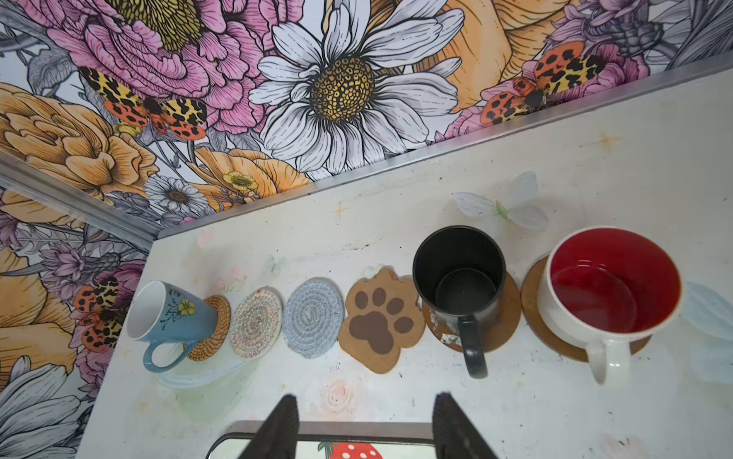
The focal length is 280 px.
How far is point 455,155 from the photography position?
1.449 ft

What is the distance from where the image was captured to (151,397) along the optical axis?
468 millimetres

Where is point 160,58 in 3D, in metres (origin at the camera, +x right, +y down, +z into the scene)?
(-0.269, -0.208, 0.379)

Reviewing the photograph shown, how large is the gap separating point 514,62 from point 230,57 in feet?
1.215

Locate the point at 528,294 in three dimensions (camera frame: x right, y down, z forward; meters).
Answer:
(0.178, 0.067, 0.303)

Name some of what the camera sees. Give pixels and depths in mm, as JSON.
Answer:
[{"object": "red-lined white mug", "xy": [612, 288], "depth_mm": 268}, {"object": "black mug", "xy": [457, 283], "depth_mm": 331}]

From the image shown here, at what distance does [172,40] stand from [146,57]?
5.0 cm

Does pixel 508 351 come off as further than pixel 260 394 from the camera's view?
No

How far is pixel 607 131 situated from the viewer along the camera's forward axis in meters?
0.365

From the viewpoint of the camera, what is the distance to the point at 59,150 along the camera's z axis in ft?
1.670

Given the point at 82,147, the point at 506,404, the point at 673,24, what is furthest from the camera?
the point at 82,147

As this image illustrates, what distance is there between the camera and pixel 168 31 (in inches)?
13.90

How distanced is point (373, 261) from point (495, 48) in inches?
11.90

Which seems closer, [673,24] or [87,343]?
[673,24]

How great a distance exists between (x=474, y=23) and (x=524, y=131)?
0.507 ft

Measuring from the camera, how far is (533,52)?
371 mm

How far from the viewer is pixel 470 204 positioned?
1.289ft

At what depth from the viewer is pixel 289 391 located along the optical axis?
1.222ft
